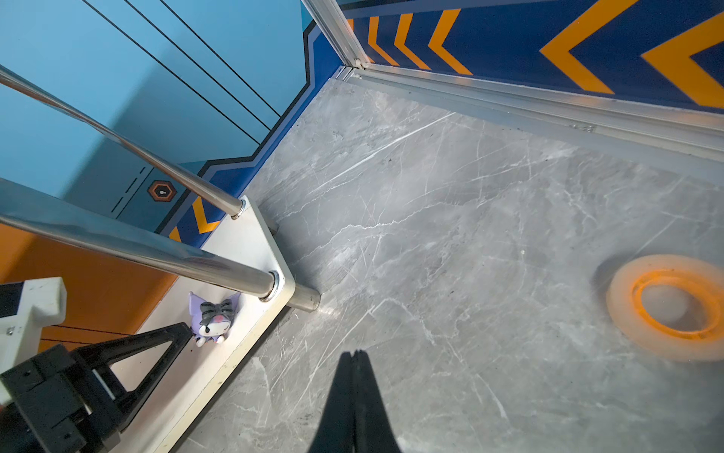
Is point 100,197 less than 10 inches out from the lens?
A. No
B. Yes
A
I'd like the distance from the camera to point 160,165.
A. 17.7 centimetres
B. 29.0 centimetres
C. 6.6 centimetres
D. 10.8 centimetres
B
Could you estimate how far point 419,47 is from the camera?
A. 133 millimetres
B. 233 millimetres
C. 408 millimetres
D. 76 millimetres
C
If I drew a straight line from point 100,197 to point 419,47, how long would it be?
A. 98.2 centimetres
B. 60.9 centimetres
B
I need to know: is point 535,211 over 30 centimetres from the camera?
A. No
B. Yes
A
